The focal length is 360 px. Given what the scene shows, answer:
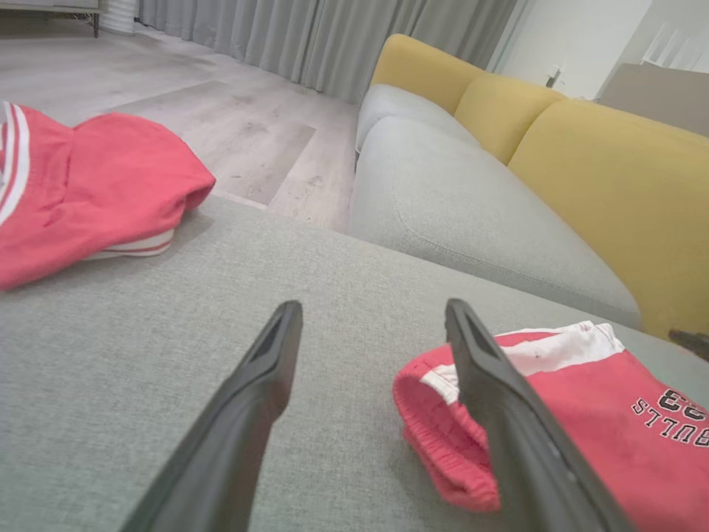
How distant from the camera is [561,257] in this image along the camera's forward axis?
674 mm

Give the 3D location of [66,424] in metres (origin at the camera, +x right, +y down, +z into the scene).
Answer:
(-0.130, 0.072, 0.161)

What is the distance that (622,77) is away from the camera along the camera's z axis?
1.491m

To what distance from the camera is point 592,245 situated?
91.5 centimetres

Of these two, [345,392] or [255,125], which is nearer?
[345,392]

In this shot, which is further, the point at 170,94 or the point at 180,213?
the point at 170,94

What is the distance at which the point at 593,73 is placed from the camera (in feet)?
5.513

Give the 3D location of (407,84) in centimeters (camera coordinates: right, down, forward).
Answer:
(37.9, -128.8, 258.9)

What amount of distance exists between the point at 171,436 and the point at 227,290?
11.2 centimetres

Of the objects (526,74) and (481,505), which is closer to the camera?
(481,505)

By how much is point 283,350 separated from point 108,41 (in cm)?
306.3

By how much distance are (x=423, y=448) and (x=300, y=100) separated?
3.013 m

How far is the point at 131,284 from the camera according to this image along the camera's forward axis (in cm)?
24.0

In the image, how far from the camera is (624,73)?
1.491 meters

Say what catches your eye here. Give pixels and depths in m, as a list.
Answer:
- grey seat (460, 214): 0.665 m
- garment (600, 429): 0.228 m
- yellow backrest (676, 199): 0.732 m
- wooden floor (232, 125): 1.772 m

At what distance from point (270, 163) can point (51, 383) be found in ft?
4.826

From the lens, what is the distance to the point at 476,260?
0.595 m

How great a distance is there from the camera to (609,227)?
0.881 m
